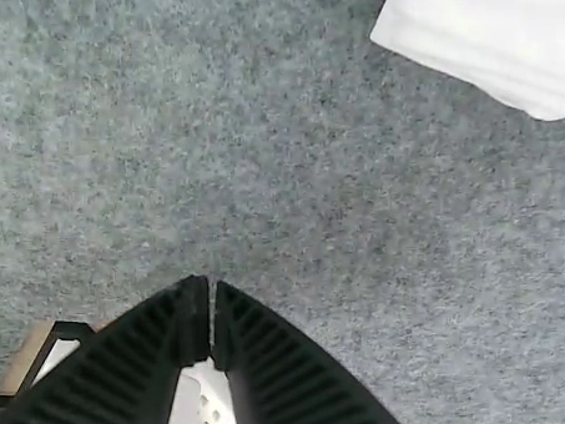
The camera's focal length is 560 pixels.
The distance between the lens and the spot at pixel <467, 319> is 9.3 in.
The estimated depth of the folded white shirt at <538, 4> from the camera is 5.7 in.
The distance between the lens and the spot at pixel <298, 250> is 8.6 in.
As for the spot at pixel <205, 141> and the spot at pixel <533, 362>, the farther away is the spot at pixel <533, 362>.
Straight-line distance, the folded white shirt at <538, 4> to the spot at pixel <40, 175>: 6.6 in.
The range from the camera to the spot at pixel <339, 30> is 6.9 in.
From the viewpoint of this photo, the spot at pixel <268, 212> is 8.2 in away.
